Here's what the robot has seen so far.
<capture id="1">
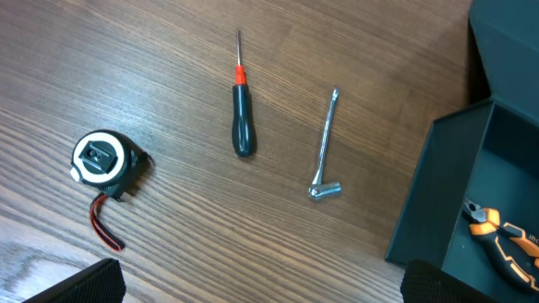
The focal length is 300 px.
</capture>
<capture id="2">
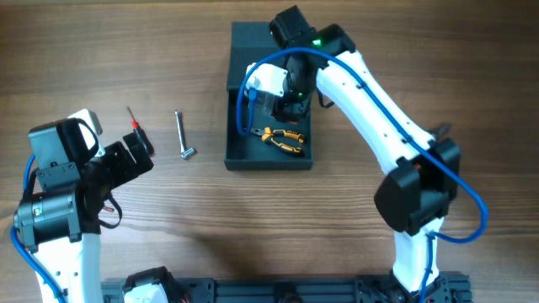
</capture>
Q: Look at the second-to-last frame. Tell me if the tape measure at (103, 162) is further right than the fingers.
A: no
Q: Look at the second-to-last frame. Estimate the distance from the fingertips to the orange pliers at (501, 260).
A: 36.4 cm.
